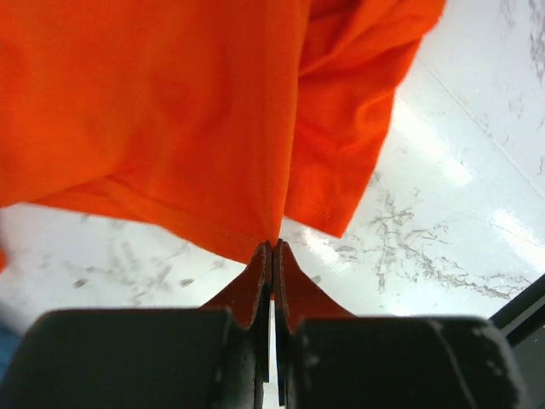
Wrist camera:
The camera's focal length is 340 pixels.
1. Camera-to-spot at <337, 19> range, in m?
0.195 meters.
2. Camera-to-spot at <465, 307> range, in m?
0.281 meters.
3. Camera-to-orange shirt seen at <154, 112> range, in m?
0.216 meters.
4. Camera-to-spot at <174, 293> range, in m?
0.270 meters.
5. Camera-to-spot at <140, 365> range, in m?
0.031 meters.
6. Camera-to-spot at <20, 165> range, in m?
0.217 meters.
7. Along the optical axis, what's the offset from the spot at <61, 61> to the spot at <7, 279>, in m?
0.059 meters.
